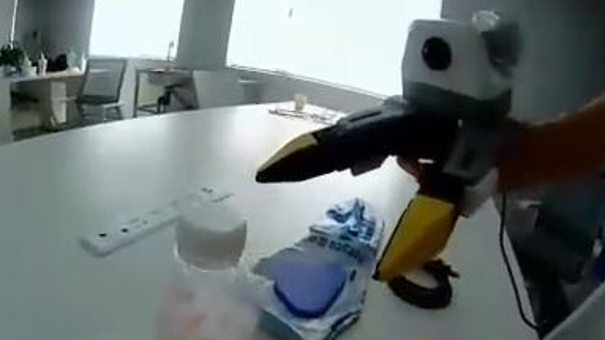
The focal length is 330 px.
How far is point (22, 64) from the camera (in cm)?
236.3
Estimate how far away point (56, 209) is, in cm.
45.8
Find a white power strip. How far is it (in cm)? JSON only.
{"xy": [131, 228], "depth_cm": 45.1}
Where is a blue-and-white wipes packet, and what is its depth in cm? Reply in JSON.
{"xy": [313, 283], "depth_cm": 38.9}
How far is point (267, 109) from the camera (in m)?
1.652
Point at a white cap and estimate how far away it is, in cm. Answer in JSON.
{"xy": [212, 228], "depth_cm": 14.0}
